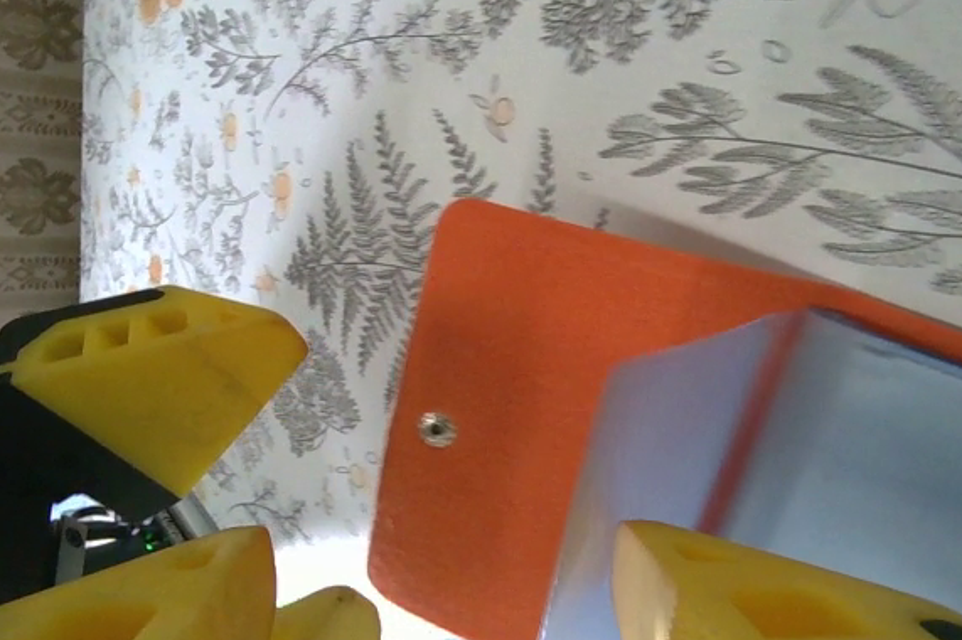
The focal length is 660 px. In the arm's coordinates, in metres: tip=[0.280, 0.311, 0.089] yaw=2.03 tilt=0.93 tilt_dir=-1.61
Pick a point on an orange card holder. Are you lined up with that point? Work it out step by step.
Orange card holder: pixel (538, 304)
Spot straight below the gripper: (639, 481)
Gap right in the picture ~ -0.017 m
Gap up in the picture ~ 0.034 m
Picture right, in the arm's axes = (cos(yaw), sin(yaw)) = (cos(2.03), sin(2.03)) = (-0.443, 0.896)
Picture up, in the arm's axes = (-sin(yaw), cos(yaw)) = (-0.896, -0.443)
Move = gap right * picture right + gap up * picture up = -0.017 * (-0.443, 0.896) + 0.034 * (-0.896, -0.443) = (-0.023, -0.030) m
New position = tip + move = (0.280, 0.311) + (-0.023, -0.030) = (0.257, 0.281) m
Length of the move = sqrt((-0.023)**2 + (-0.030)**2) = 0.038 m
Lined up (within 0.02 m)? 0.038 >= 0.02, so no
